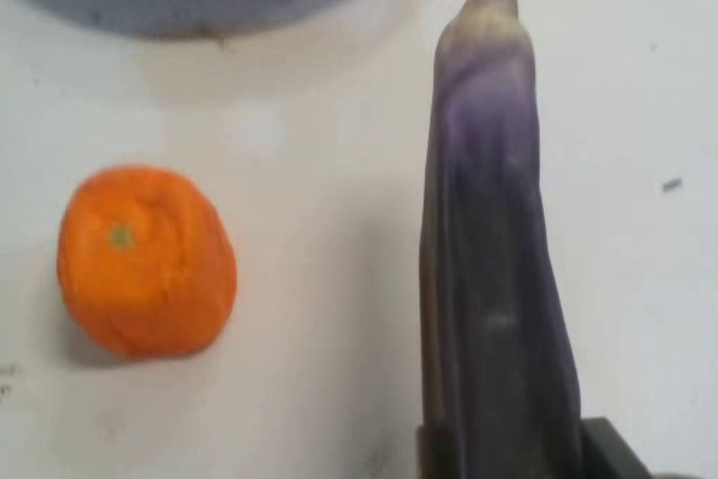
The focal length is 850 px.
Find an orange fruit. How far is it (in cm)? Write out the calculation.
Position in the image: (147, 262)
Edges: (147, 166), (147, 359)
Span in pixels = 359 − 166 = 193 px
Physical span ≈ 6.9 cm
Distance = focal length × physical span ÷ span in pixels = 850 × 6.9 ÷ 193 = 30.4 cm
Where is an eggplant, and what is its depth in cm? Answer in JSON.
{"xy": [496, 313], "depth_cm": 17.5}
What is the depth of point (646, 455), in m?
0.307
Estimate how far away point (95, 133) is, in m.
0.350
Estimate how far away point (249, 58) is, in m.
0.363
